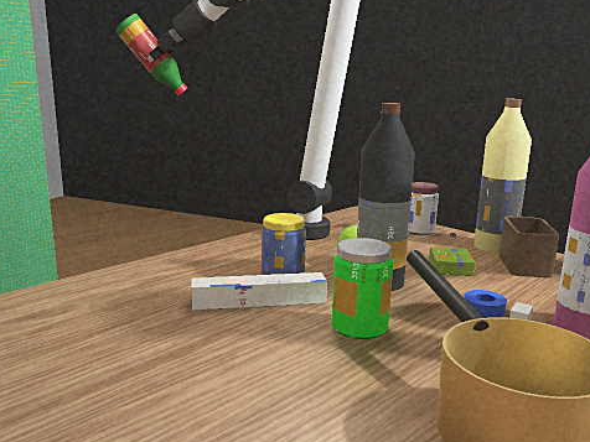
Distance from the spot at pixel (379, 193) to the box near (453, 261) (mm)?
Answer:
228
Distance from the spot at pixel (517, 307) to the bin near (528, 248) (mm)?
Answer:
219
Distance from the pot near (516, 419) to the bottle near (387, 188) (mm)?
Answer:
485
